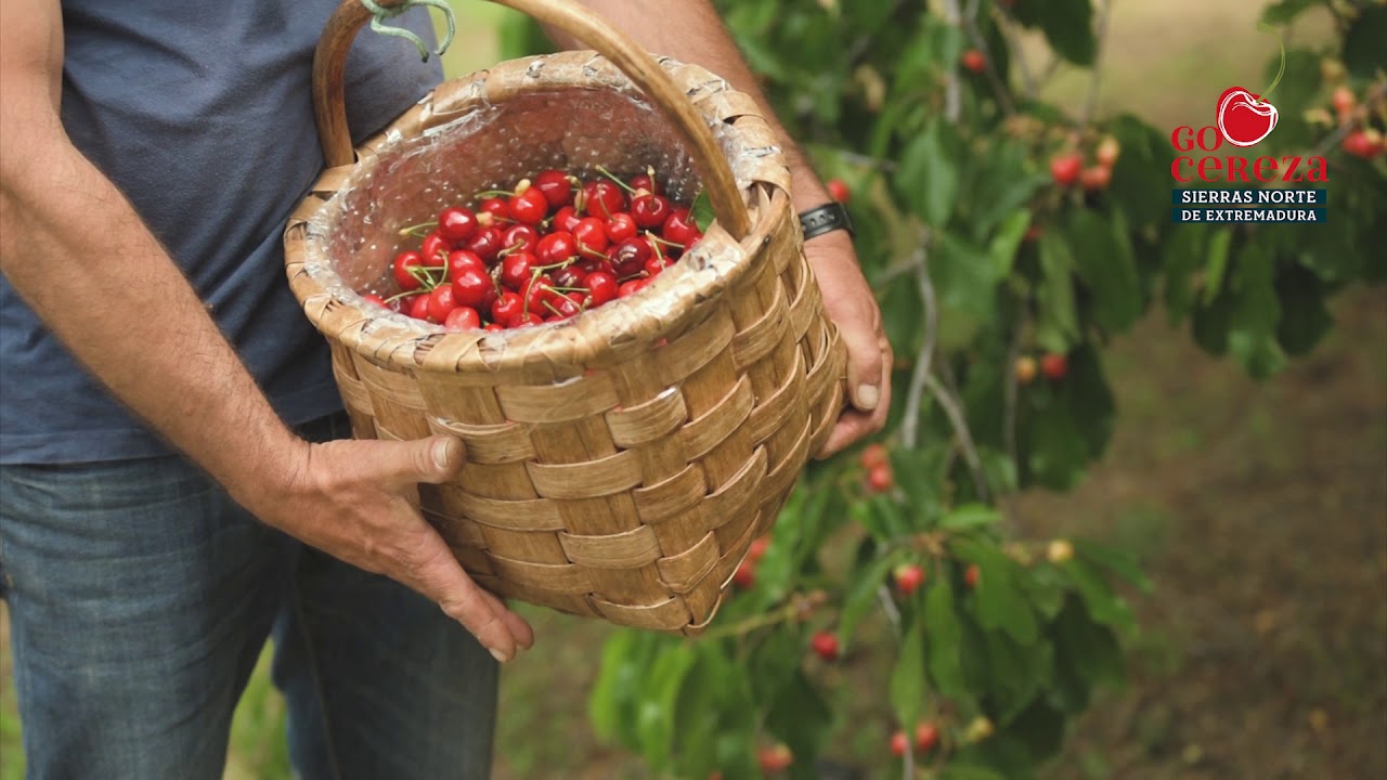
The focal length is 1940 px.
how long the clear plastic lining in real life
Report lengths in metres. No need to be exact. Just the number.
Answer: 0.3
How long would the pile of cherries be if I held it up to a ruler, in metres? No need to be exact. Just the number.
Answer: 0.2
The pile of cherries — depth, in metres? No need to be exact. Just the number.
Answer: 1.3
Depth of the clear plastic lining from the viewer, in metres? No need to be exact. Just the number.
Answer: 1.3
